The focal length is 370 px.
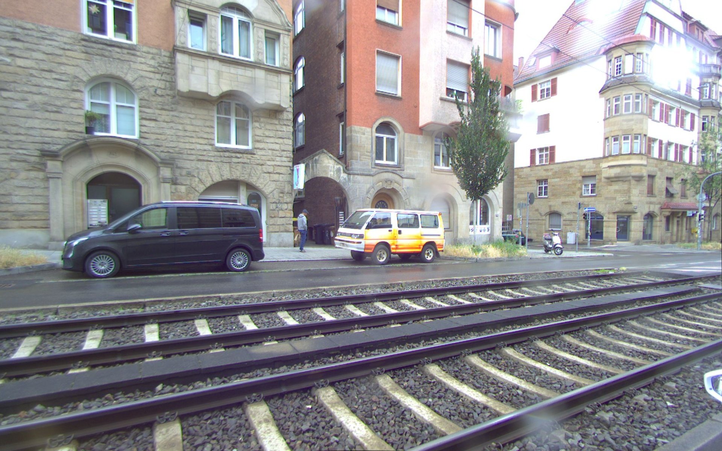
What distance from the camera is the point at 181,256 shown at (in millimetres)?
9845

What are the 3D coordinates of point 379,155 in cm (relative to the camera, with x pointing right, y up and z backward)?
(82, 360, -1913)

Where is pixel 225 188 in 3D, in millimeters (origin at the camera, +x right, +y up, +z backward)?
(-5713, 1590, -15263)

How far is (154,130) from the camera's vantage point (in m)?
13.5

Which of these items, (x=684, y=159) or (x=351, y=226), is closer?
(x=351, y=226)

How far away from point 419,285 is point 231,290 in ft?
17.5

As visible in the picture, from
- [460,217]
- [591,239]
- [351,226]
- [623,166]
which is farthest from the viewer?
[591,239]

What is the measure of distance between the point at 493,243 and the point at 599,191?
2284cm

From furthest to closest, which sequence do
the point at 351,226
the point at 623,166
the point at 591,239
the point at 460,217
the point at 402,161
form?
1. the point at 591,239
2. the point at 623,166
3. the point at 460,217
4. the point at 402,161
5. the point at 351,226

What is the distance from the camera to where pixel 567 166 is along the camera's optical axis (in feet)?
118

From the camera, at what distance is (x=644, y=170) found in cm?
3302

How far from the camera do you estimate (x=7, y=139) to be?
1142 cm

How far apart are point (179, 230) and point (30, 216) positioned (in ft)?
20.5

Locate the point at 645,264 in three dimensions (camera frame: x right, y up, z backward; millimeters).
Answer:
(11034, -1348, -14474)

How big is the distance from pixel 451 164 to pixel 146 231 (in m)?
12.9

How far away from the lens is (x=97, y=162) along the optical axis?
499 inches

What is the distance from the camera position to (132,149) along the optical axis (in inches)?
518

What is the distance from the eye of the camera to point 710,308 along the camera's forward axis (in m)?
7.70

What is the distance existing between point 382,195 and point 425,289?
11.6 meters

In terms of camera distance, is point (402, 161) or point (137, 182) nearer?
point (137, 182)

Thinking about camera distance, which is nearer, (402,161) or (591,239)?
(402,161)

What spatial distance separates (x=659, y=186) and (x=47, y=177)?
1737 inches

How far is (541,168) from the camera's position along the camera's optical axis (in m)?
38.2
